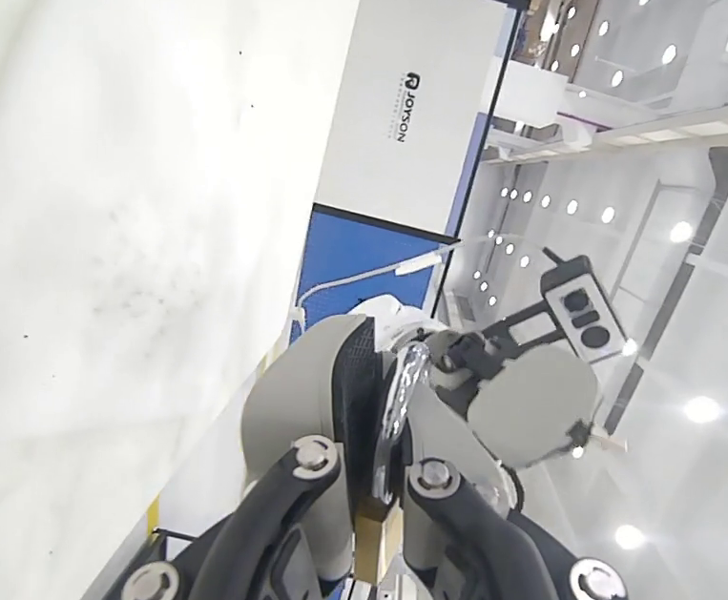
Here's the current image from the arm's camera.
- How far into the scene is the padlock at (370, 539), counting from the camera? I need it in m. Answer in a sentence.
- The distance between the lens and the padlock at (370, 539) is 0.11 m.
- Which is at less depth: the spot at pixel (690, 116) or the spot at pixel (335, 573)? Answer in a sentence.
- Comparing how far the spot at pixel (690, 116) and the spot at pixel (335, 573) are from the camera, the nearer is the spot at pixel (335, 573).
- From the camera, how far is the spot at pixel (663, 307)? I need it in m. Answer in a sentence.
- In this image, the depth of the spot at pixel (663, 307) is roughly 5.10 m.
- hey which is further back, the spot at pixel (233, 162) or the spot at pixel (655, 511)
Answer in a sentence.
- When the spot at pixel (233, 162) and the spot at pixel (655, 511) are compared by camera distance, the farther is the spot at pixel (655, 511).
